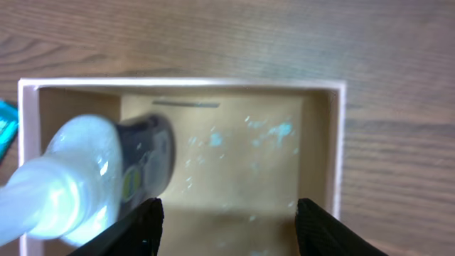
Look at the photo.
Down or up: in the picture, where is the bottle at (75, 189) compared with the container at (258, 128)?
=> down
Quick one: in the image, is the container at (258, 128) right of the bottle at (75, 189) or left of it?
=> right
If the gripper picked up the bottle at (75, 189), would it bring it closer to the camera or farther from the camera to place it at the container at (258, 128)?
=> farther
